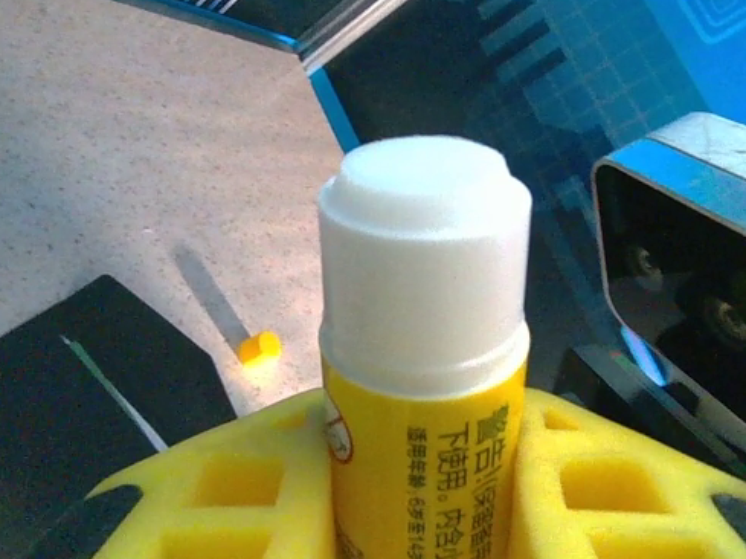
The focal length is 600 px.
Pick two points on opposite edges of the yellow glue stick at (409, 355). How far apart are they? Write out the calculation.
Real size ≈ 2.3 cm
Edge pixels: (322, 355), (527, 355)
Size in the image = 527 - 322 = 205 px
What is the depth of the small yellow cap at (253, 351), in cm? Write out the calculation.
Real size ≈ 3.3 cm
Edge pixels: (240, 358), (277, 341)
Size in the image = √((277 - 240)² + (358 - 341)²) = 41 px
Depth = focal length × real size / size in the image = 600 × 3.3 / 41 = 48.3 cm
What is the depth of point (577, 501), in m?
0.071
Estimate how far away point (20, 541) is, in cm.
30.4
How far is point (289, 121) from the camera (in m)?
0.723
